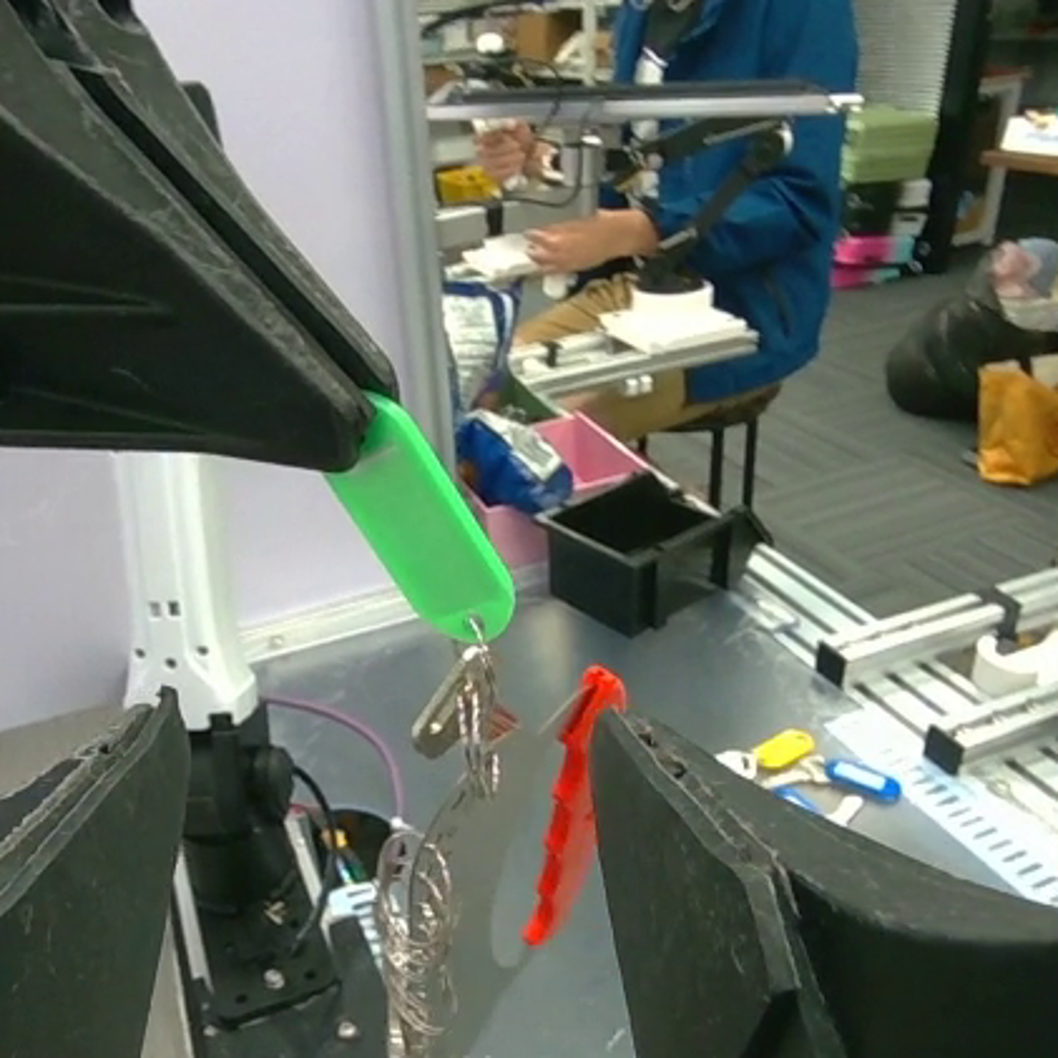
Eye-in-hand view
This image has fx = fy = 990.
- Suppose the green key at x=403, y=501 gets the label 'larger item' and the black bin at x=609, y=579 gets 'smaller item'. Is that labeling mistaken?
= yes
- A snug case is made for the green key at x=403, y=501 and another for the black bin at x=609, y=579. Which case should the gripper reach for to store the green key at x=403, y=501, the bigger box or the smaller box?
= the smaller box
